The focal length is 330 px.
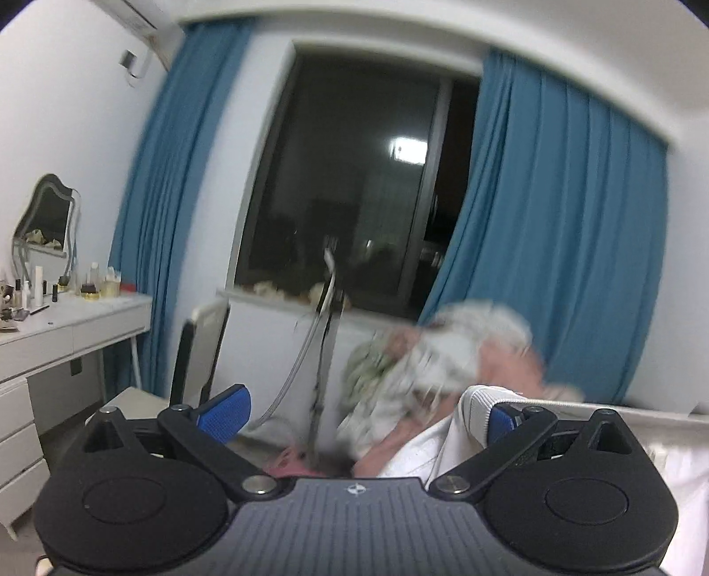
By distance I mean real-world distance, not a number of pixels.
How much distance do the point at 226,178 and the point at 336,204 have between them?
0.625m

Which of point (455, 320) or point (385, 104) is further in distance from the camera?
point (385, 104)

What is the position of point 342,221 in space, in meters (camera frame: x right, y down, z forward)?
(-0.080, -0.461, 1.726)

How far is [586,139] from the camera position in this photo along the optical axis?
137.7 cm

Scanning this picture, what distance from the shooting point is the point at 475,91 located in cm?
155.5

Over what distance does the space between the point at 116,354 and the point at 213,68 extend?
1.733m

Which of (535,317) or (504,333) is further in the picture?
(535,317)

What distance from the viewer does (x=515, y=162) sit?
4.728 feet

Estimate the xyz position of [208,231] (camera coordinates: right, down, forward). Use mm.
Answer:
(-806, -414, 1628)

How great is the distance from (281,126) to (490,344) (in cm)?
155.8

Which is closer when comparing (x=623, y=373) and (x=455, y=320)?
(x=455, y=320)

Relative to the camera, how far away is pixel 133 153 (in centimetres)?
139.4

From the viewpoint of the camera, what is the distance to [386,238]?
1.734 m

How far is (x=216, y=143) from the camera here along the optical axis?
5.058 ft

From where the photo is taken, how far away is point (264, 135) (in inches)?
62.27

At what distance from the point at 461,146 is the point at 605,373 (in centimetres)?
161.4

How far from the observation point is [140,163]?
1390 mm
